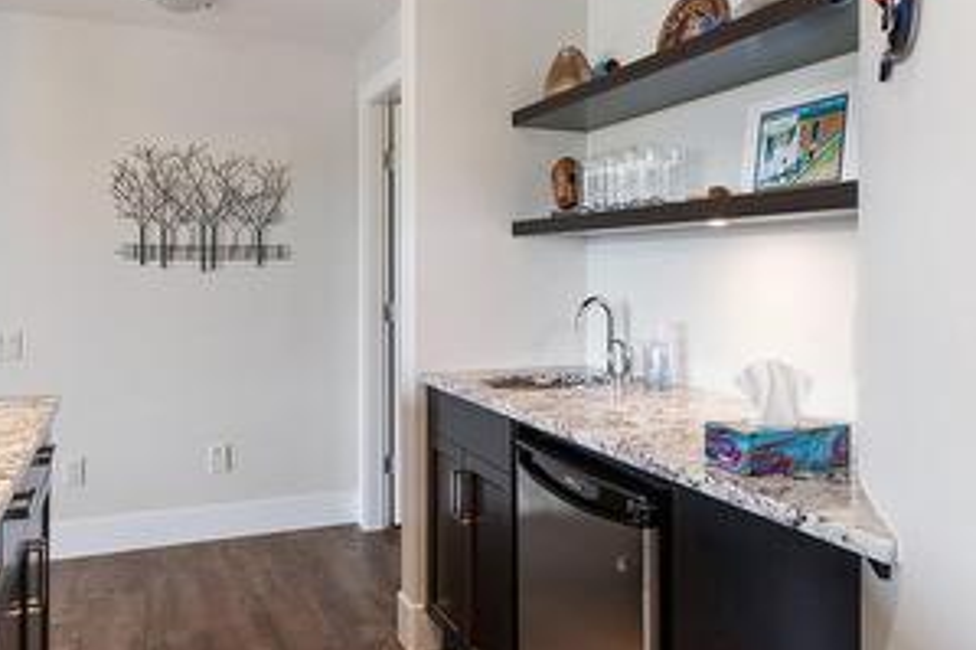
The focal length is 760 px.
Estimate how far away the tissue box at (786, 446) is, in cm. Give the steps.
Endpoints: (703, 449), (850, 449)
Physical size ≈ 27.4 cm
Apparent size = 850 − 703 = 147 px
Distance = focal length × physical size ÷ apparent size = 760 × 27.4 ÷ 147 = 141.7 cm
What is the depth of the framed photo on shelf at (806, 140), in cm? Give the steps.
Endpoints: (751, 138), (849, 138)
Physical size ≈ 24.5 cm
Apparent size = 849 − 751 = 98 px
Distance = focal length × physical size ÷ apparent size = 760 × 24.5 ÷ 98 = 190.0 cm
